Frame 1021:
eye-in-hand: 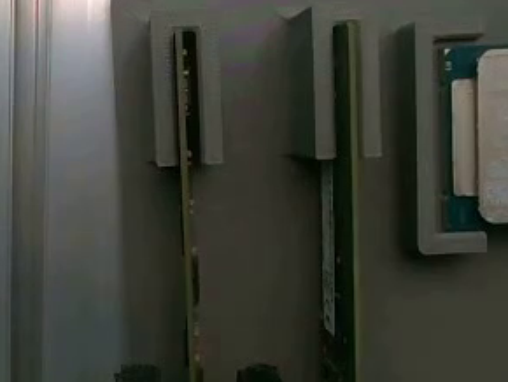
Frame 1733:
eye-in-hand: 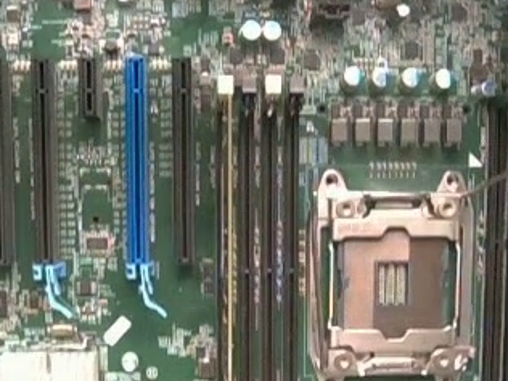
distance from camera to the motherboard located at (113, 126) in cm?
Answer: 28.8
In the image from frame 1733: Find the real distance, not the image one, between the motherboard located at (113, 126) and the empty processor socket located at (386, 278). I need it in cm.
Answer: 14.3
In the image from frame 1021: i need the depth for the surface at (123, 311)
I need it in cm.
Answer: 18.3
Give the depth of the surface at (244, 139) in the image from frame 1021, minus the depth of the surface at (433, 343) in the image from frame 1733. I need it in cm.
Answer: -11.4
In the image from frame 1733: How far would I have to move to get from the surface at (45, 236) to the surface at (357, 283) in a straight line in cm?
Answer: 14.3
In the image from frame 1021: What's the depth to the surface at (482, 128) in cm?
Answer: 17.6
